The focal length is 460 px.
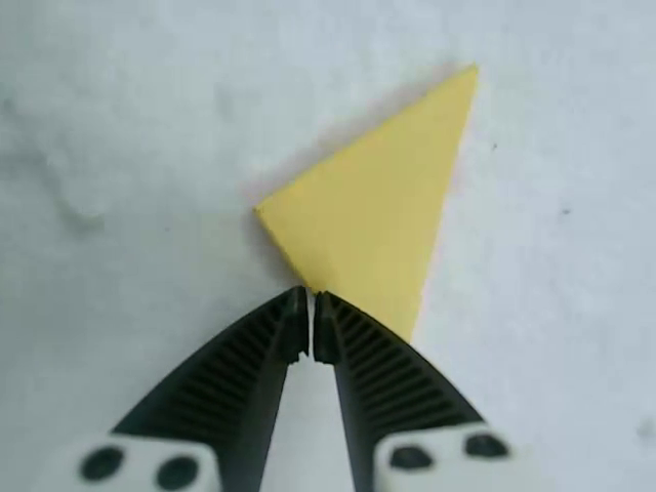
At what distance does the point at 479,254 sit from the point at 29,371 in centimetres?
12.6

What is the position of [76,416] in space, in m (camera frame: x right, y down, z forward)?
(-0.071, 0.046, 0.126)

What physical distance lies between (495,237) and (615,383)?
6.8 cm

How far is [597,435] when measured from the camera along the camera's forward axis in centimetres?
15.4

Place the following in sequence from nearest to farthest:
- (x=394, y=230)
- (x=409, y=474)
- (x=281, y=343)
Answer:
(x=409, y=474) → (x=281, y=343) → (x=394, y=230)

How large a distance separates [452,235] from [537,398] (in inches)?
2.35

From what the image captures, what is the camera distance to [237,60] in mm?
115

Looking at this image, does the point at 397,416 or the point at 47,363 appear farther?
the point at 47,363

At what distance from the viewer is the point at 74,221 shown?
118 millimetres

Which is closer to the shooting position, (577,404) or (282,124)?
(282,124)

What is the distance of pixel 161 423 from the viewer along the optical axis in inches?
3.28

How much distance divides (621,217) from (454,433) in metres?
0.095

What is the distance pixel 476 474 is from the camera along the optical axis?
7.2 centimetres

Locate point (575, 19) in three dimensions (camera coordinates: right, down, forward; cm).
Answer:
(6.2, -6.0, 12.2)

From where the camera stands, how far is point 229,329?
0.108 metres

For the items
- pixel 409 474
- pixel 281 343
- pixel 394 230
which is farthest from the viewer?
pixel 394 230

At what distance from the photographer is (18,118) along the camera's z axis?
114mm

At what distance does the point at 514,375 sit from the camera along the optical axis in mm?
141

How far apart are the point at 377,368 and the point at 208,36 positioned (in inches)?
3.50

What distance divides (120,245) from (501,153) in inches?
4.08

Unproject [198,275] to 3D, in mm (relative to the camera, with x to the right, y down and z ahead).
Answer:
(-37, 8, 122)

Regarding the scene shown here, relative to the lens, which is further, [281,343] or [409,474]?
[281,343]

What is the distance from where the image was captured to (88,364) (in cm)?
12.4
